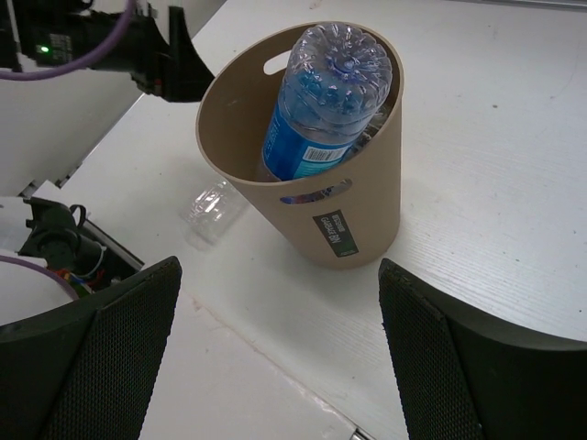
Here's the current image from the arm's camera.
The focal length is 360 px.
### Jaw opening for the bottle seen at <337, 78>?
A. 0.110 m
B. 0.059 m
B

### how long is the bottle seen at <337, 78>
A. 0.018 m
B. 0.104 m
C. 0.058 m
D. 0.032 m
B

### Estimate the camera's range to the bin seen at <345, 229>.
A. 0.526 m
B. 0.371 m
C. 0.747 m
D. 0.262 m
B

